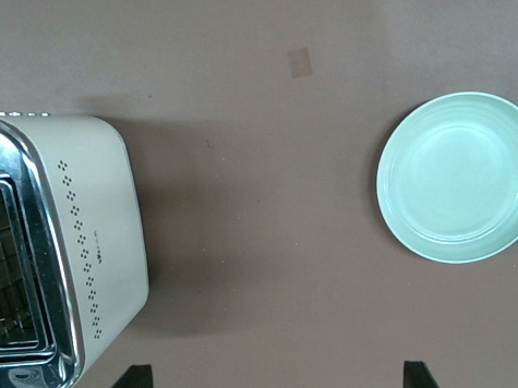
Question: To put the toaster at the image centre by sliding the object itself, should it move left or right?
[A] right
[B] left
Answer: A

Question: With the camera turning rightward, would whatever is at the centre of the current view leave the shot earlier or later than the toaster?
[A] earlier
[B] later
Answer: B

